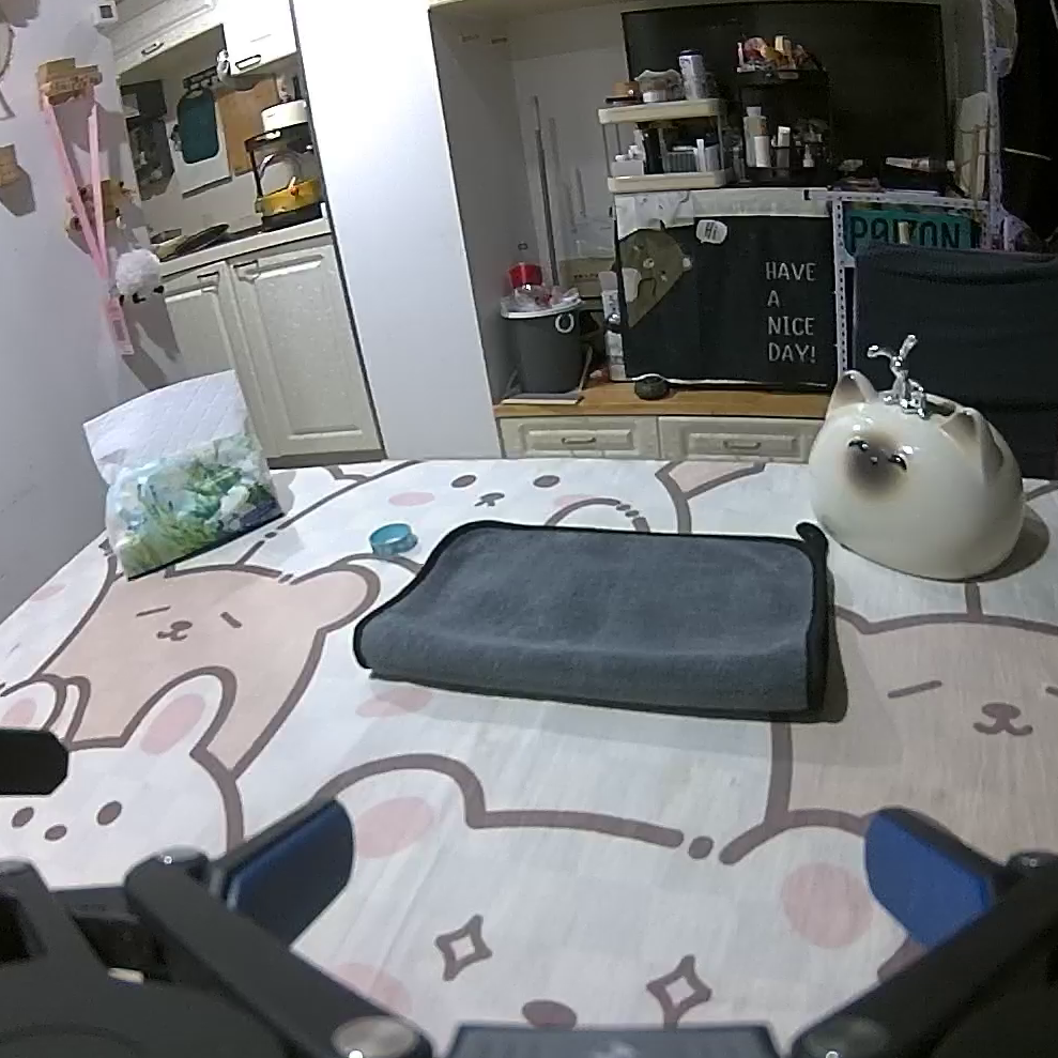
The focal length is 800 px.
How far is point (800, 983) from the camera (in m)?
0.316
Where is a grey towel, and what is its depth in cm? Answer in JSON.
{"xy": [679, 623], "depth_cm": 51.6}
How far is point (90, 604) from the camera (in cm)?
66.1
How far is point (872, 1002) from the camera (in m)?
0.061
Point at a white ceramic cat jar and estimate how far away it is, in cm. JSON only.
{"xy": [918, 483], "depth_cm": 51.3}
